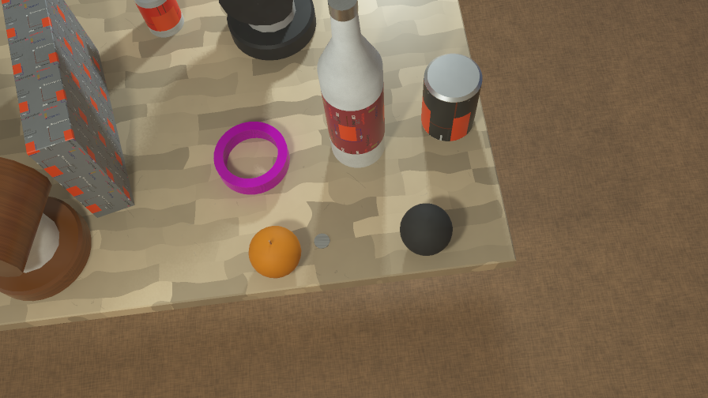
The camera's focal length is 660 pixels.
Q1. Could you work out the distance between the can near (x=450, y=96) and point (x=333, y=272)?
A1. ~26.9 centimetres.

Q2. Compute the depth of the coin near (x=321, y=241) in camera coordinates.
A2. ~87.3 centimetres.

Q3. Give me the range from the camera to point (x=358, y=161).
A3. ~89.8 centimetres.

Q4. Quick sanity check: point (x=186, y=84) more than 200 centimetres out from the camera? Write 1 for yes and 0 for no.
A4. 0

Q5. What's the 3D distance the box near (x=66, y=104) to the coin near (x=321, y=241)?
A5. ~35.0 centimetres.

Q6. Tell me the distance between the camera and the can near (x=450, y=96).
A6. ~82.5 centimetres.

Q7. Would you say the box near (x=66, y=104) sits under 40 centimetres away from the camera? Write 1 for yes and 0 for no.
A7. 0

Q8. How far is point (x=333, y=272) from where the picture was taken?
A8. ~85.6 centimetres.

